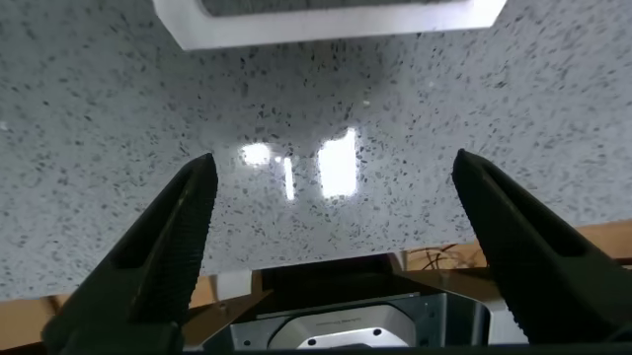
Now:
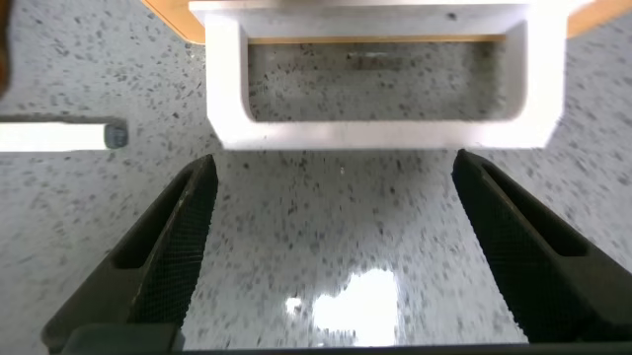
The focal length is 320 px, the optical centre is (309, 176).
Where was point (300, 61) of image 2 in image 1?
out of view
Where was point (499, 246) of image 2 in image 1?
on the gripper
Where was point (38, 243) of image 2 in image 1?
out of view
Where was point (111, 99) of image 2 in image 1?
out of view
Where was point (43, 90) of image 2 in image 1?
out of view
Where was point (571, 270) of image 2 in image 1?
on the gripper
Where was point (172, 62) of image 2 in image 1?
out of view
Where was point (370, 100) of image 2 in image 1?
out of view
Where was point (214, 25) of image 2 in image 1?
out of view
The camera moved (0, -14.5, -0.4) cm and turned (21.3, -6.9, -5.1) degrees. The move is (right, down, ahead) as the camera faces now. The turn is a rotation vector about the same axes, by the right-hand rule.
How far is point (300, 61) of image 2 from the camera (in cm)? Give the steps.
Same point in image 1: out of view, so can't triangulate
Depth ≈ 17.1 cm
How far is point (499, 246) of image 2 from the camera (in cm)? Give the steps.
Same point in image 1: it moves with the camera, so can't triangulate
Depth ≈ 9.1 cm
